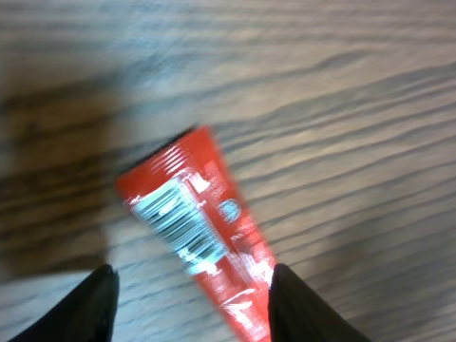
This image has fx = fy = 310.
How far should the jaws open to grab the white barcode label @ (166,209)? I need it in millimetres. About 16 mm, judging by the image.
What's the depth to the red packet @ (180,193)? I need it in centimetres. It's 10.4 cm away.
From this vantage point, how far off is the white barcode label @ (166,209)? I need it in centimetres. Somewhere near 10.4 cm.
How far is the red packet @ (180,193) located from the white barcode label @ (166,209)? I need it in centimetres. I'd say 0.7 cm.
